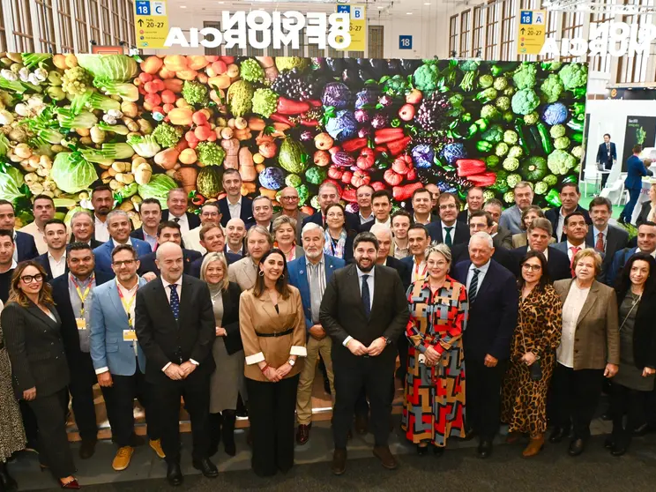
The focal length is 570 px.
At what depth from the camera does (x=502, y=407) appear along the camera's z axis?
4101 millimetres

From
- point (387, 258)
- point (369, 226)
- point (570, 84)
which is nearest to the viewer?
point (387, 258)

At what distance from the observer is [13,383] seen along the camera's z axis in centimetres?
344

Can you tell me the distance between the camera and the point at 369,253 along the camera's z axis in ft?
11.7

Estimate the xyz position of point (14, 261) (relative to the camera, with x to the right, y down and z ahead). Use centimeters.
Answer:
(-241, 12, 446)

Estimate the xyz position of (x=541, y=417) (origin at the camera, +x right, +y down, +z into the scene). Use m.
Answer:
(1.48, 1.18, 3.86)

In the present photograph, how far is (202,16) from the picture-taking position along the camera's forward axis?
34953 millimetres

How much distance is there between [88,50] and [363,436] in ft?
87.6

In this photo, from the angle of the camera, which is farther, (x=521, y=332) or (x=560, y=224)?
(x=560, y=224)

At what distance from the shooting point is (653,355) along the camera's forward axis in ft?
11.9

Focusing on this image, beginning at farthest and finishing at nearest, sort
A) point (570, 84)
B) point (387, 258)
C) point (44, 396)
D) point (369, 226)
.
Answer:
point (570, 84) > point (369, 226) > point (387, 258) > point (44, 396)

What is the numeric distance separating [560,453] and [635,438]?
0.66 metres

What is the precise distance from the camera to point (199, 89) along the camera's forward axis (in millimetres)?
6038

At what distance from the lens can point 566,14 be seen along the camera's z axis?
2439 centimetres

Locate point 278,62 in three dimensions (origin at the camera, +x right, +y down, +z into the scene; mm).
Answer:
(-529, -1965, 6088)

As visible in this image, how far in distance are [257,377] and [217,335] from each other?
14.8 inches

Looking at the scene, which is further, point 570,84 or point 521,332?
point 570,84

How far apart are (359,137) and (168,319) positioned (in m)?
3.58

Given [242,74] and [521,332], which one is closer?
[521,332]

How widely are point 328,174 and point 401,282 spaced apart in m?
2.94

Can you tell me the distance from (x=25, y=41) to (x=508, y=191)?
60.4 feet

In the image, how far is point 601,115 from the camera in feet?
50.1

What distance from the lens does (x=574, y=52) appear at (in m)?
13.0
